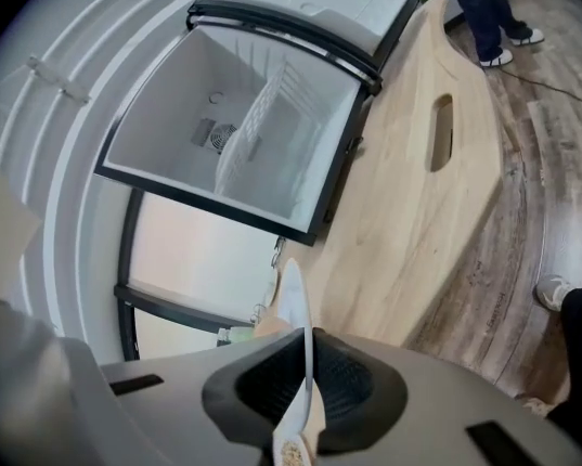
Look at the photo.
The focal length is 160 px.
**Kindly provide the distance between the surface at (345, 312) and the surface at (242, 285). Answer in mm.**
approx 1007 mm

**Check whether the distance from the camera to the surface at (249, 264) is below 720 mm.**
No.

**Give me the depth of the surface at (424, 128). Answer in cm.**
Approximately 14.4 cm.

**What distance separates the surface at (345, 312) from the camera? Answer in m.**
I'd estimate 0.183 m.

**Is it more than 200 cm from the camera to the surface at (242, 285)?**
No.

